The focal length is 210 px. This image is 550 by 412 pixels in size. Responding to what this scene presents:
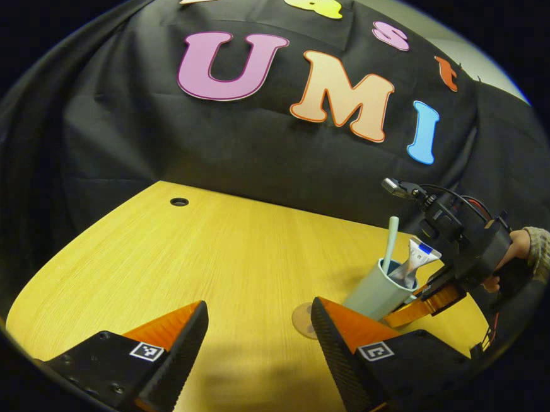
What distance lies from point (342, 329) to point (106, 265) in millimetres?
383

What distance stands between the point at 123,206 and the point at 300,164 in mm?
583

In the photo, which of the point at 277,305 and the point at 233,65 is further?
the point at 233,65

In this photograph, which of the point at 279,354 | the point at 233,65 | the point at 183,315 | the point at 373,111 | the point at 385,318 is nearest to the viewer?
the point at 183,315

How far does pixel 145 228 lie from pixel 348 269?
50.4 centimetres

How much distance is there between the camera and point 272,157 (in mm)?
663

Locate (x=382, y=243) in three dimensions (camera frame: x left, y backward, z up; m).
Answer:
(-0.404, -0.667, -0.152)

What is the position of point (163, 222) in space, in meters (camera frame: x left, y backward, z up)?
(0.277, -0.447, -0.043)

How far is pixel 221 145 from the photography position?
62.8 cm

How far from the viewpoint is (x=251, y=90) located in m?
0.54

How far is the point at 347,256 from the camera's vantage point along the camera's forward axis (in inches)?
20.41

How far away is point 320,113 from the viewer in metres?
0.59

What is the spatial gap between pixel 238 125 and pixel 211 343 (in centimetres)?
64.6

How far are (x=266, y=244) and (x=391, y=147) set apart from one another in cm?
63.1

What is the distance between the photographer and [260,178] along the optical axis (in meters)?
0.70

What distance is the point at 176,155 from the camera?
626 millimetres

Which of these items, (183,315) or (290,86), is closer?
(183,315)

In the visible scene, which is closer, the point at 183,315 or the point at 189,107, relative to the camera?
the point at 183,315

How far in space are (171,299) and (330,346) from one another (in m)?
0.26

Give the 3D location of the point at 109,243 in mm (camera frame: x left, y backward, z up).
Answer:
(341, -307, -83)

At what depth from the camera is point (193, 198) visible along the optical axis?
62.4 centimetres

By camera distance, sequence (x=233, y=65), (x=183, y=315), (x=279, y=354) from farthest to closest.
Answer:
(x=233, y=65) → (x=279, y=354) → (x=183, y=315)

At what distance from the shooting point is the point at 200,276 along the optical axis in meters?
0.32
